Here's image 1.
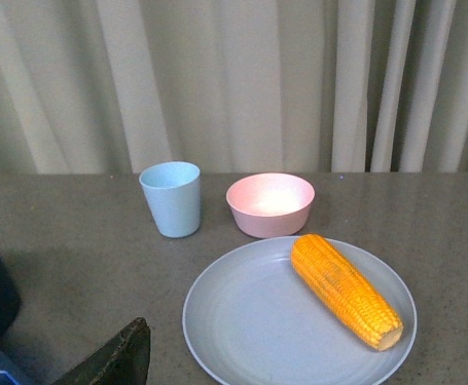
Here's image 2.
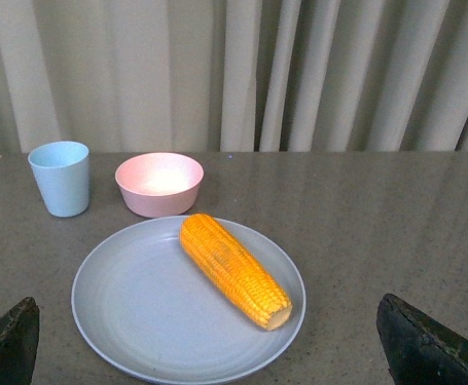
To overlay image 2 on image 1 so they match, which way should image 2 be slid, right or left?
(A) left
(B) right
(B)
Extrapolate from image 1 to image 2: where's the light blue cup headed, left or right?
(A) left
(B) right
(A)
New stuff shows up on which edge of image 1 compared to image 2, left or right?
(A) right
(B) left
(B)
